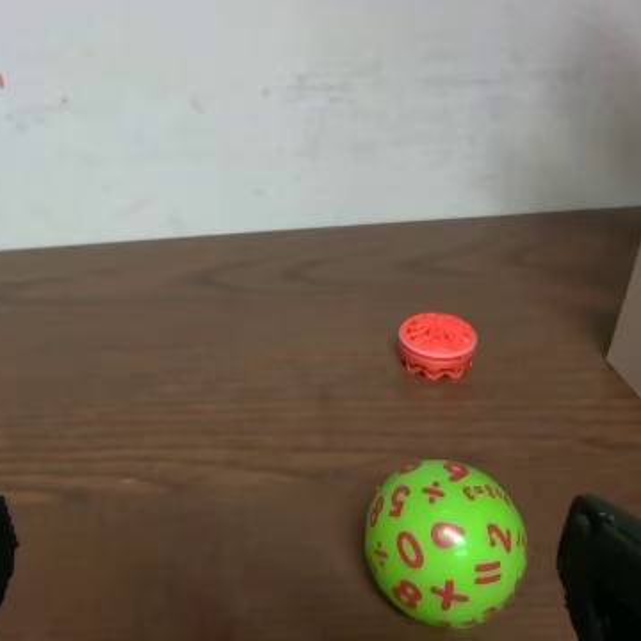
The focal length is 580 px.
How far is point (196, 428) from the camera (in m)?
0.36
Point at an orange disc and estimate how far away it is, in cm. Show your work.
Position in the image: (437, 335)
Edge pixels: (399, 345), (476, 345)
Span in pixels = 476 − 399 = 77 px
True span ≈ 5.0 cm
Distance = focal length × true span / span in pixels = 580 × 5.0 / 77 = 37.7 cm
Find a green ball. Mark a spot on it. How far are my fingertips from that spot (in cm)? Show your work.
Where the fingertips would meet: at (272, 526), depth ≈ 9.5 cm
Green ball: at (444, 519), depth ≈ 21.7 cm
Forward = object depth − fingertip depth = 21.7 − 9.5 = 12.2 cm
Right of the fingertips ≈ 6.3 cm
Down from the fingertips ≈ 4.1 cm
Straight-line distance = √(forward² + right² + down²) = √(12.2² + 6.3² + 4.1²) = 14.3 cm
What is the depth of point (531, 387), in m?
0.38
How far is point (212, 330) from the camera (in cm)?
45.2
